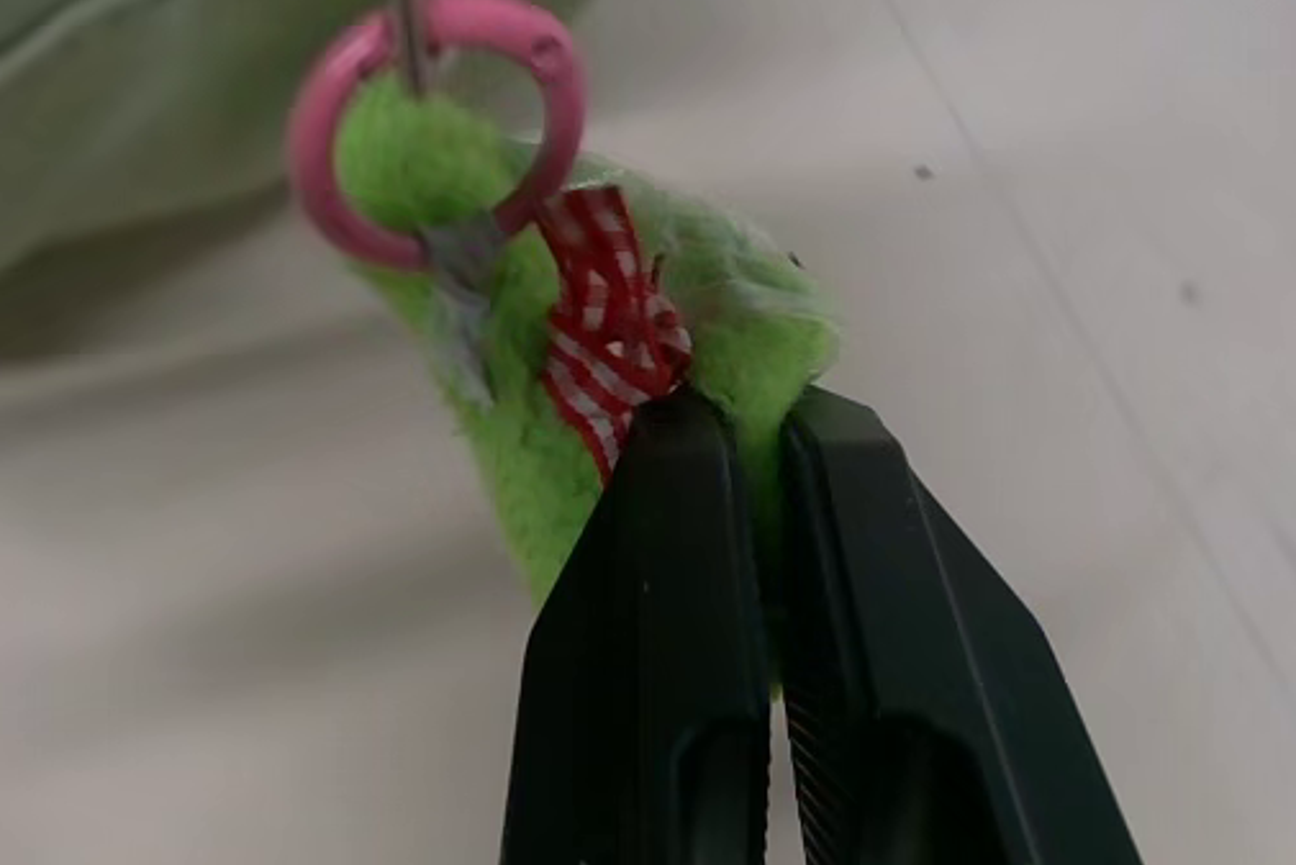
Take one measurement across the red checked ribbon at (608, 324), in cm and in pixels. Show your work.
True size ≈ 1.2 cm
Edges: (549, 352), (665, 298)
Apparent size = √((665 - 549)² + (352 - 298)²) = 128 px
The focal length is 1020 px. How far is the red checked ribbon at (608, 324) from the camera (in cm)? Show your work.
Depth = focal length · true size / apparent size = 1020 · 1.2 / 128 = 9.6 cm
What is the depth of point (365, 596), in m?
0.140
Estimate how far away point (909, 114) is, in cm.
22.9
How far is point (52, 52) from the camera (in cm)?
9.3
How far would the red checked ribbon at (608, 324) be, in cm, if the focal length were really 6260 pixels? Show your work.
Depth = focal length · true size / apparent size = 6260 · 1.2 / 128 = 58.7 cm
